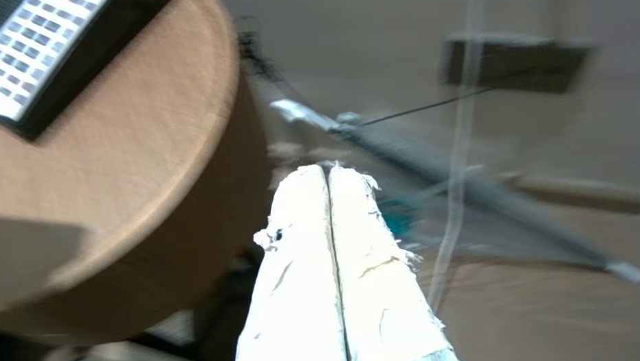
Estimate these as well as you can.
Compute the depth of the keys seen at <25, 40> in camera coordinates. Answer in centimeters. 38.3
Point <554, 355> is how far from the keys seen at <25, 40>? Answer in centimeters. 88.5
How far is point <97, 53> from point <625, 105>? Answer in centimeters. 67.4
How far into the scene is point <496, 39>, counting from the camera? Answer in centimeters. 58.4
Depth estimate for point <4, 166>, please. Answer in centimeters. 36.9
which is nearer, point <97, 53> or point <528, 156> point <97, 53>
